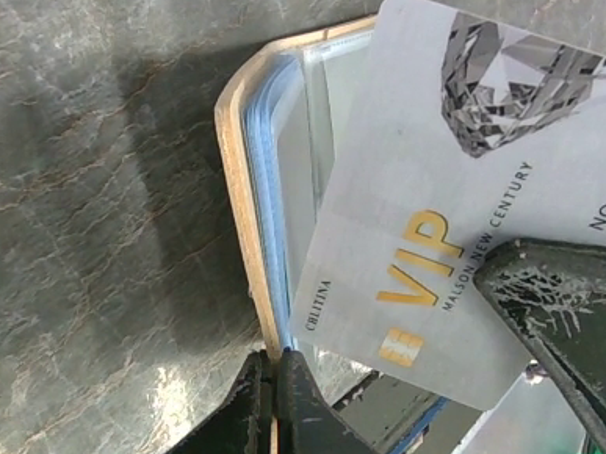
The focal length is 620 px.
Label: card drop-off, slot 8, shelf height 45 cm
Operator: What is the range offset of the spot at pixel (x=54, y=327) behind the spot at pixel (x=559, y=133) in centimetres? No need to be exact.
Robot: 4
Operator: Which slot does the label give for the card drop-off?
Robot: Slot 8
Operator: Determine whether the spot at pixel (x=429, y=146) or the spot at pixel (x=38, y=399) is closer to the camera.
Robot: spot at pixel (x=429, y=146)
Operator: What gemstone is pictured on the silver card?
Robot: Diamond
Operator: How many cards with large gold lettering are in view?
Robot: Just one
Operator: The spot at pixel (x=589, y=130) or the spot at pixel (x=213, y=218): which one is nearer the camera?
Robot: spot at pixel (x=589, y=130)
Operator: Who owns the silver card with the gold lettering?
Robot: The photo can't tell me who owns that card.
